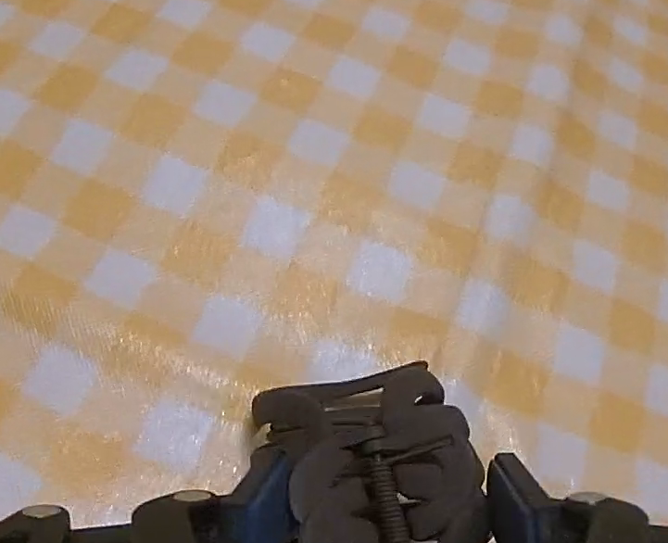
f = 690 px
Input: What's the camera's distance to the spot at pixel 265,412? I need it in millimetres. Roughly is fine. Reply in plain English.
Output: The camera sees the spot at pixel 265,412 at a depth of 177 mm.
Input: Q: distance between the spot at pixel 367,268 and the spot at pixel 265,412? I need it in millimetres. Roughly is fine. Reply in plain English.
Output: The spot at pixel 265,412 lies at a distance from the spot at pixel 367,268 of about 70 mm.
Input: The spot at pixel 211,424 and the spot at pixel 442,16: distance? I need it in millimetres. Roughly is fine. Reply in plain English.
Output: The segment joining the spot at pixel 211,424 and the spot at pixel 442,16 has a length of 207 mm.
